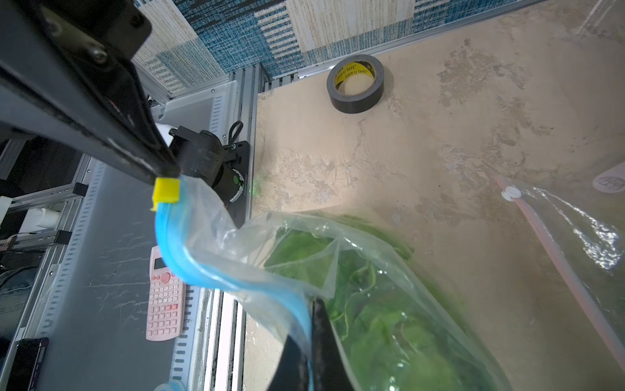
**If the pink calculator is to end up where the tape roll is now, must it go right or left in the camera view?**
right

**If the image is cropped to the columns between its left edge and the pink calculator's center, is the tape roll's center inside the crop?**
no

